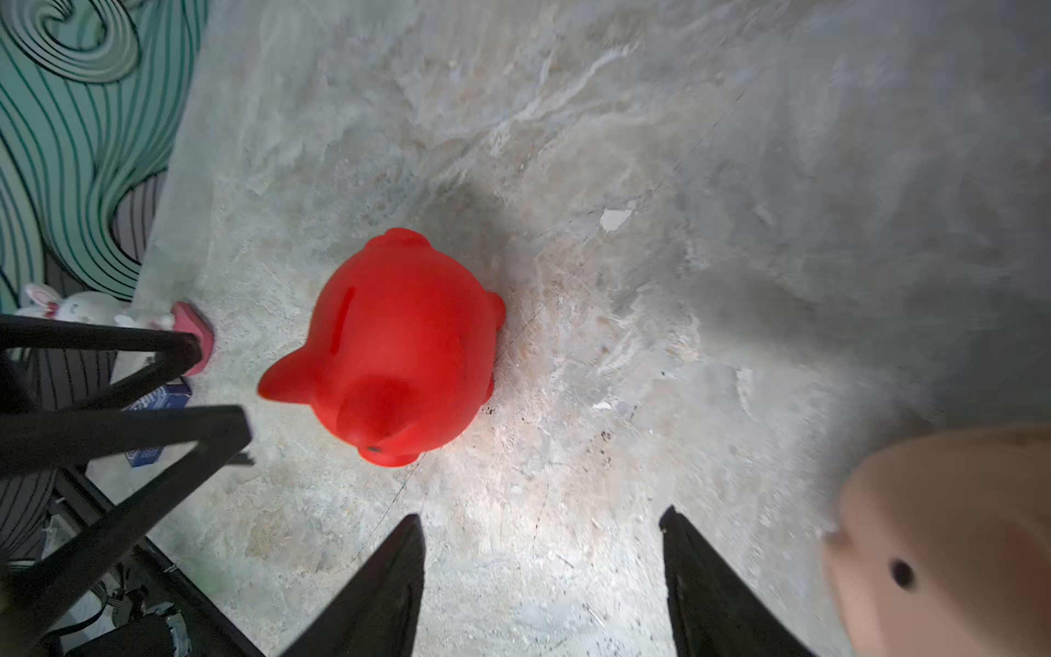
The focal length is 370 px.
To fit around the red piggy bank, the fingers should spread 10.0 centimetres.
The red piggy bank appears at a camera distance of 17.5 centimetres.
